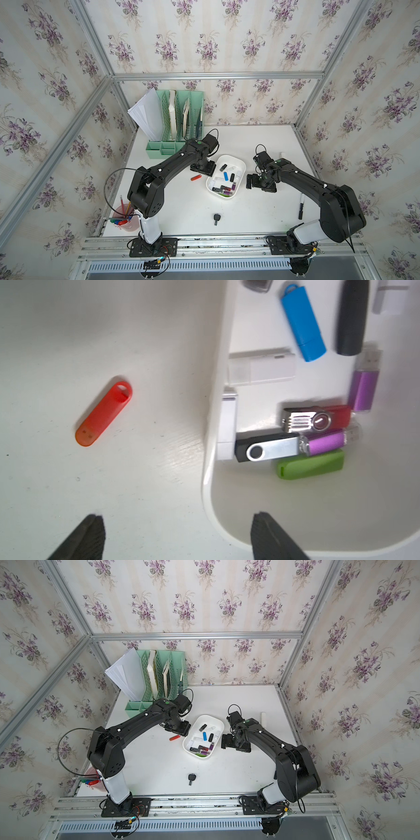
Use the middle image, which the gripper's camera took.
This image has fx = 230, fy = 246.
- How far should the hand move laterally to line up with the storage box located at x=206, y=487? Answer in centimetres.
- right by 1.5 centimetres
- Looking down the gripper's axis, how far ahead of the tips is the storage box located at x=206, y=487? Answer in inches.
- about 1.4 inches
